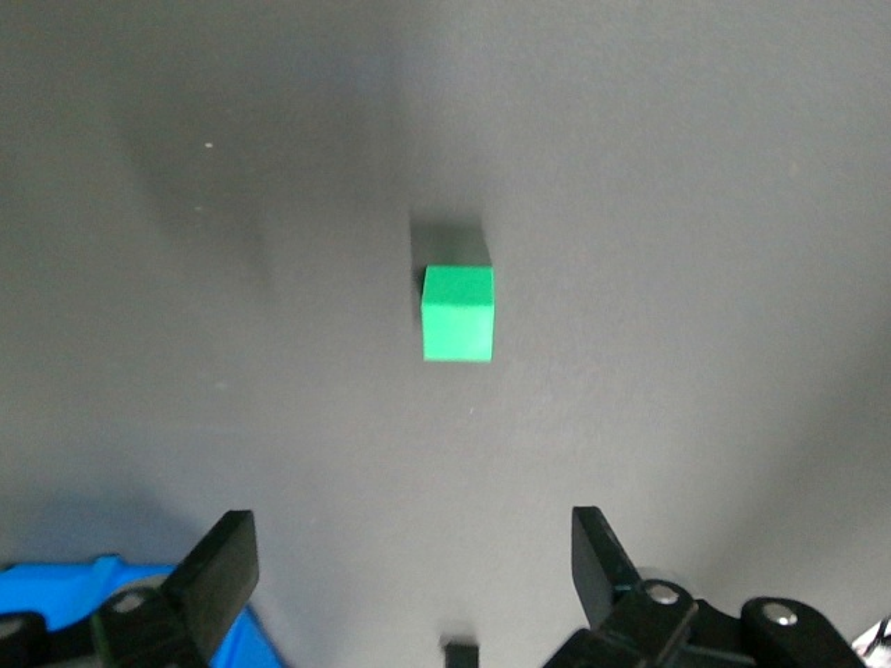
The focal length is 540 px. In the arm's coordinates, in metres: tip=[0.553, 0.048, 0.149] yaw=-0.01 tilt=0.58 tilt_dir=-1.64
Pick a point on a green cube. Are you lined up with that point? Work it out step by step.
Green cube: at (460, 292)
Going straight down, the gripper lands at: (436, 314)
Offset right in the image ≈ 0.011 m
Offset up in the image ≈ 0.005 m
Image right, in the arm's axes = (cos(yaw), sin(yaw)) = (cos(-0.01), sin(-0.01)) = (1.000, -0.010)
Image up, in the arm's axes = (-sin(yaw), cos(yaw)) = (0.010, 1.000)
Move = offset right × image right + offset up × image up = 0.011 × (1.000, -0.010) + 0.005 × (0.010, 1.000) = (0.011, 0.005) m
New position = tip + move = (0.553, 0.048) + (0.011, 0.005) = (0.564, 0.053) m
Distance to move = √(0.011² + 0.005²) = 0.012 m
Lined up (within 0.02 m)? 0.012 < 0.02, so yes
